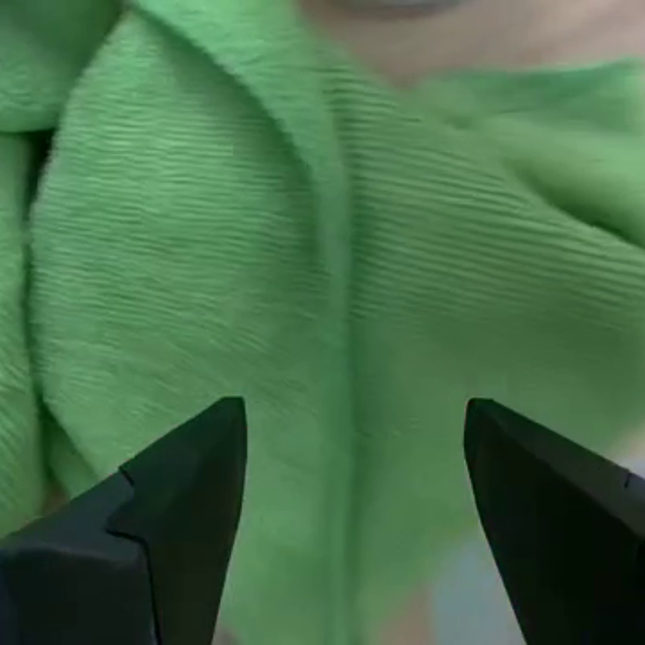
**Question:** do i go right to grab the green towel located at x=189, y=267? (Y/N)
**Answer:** N

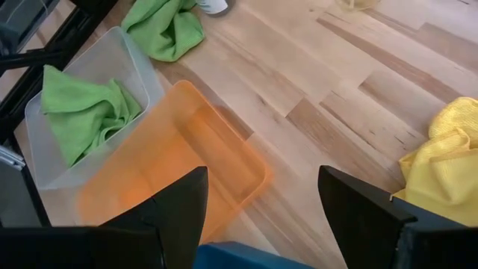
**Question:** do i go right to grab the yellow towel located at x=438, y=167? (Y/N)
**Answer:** Y

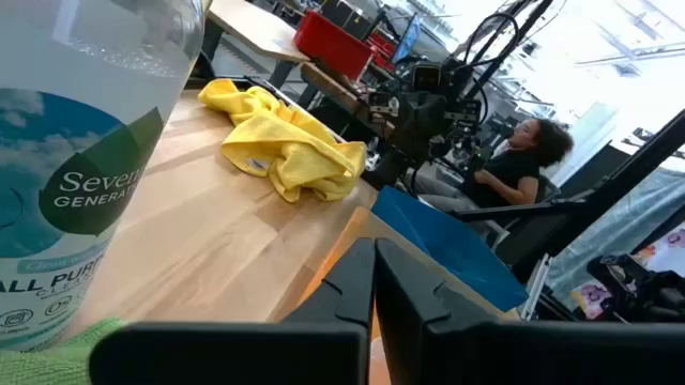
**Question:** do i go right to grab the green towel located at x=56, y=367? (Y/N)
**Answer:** N

